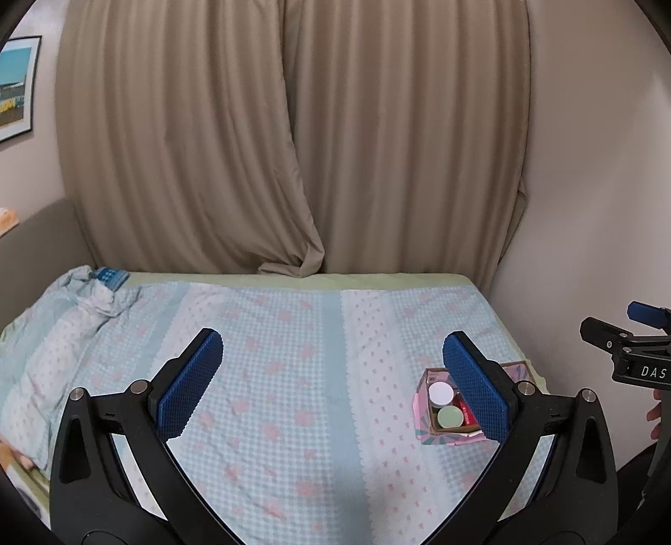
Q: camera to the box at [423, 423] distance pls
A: approximately 545 millimetres
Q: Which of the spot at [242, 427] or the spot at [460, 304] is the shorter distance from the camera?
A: the spot at [242, 427]
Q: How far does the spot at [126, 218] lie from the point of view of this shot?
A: approximately 899 millimetres
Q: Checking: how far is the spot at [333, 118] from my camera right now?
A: approximately 774 millimetres
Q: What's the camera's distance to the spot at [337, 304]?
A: approximately 959 millimetres
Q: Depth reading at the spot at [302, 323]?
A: approximately 883 millimetres
